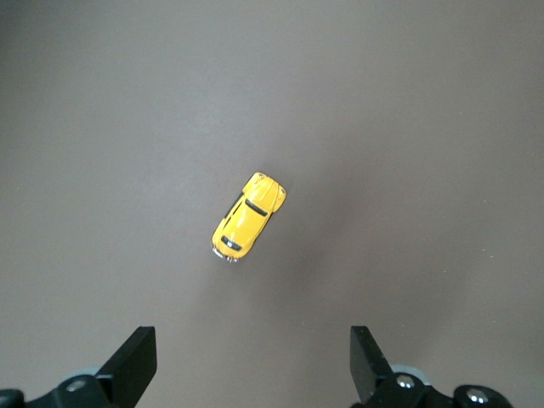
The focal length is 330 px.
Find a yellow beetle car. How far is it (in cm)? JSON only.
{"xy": [261, 197], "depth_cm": 37.9}
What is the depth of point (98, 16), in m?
0.367
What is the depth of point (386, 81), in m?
0.406
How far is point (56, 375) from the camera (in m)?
0.400
